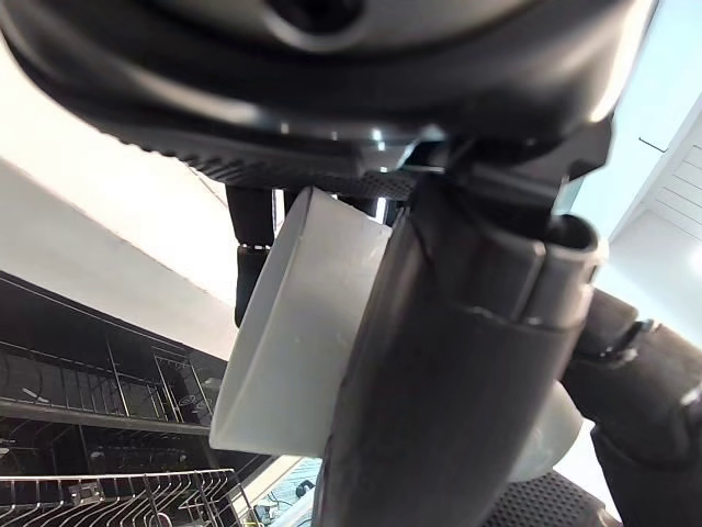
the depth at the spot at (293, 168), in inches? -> about 2.5 inches
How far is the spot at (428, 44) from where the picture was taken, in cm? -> about 4.1 centimeters
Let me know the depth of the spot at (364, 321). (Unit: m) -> about 0.067 meters
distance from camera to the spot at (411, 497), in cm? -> about 6.4 centimeters
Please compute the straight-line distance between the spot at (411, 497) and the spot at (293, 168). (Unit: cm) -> about 6.8 centimeters
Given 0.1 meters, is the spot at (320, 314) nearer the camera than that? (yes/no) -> yes
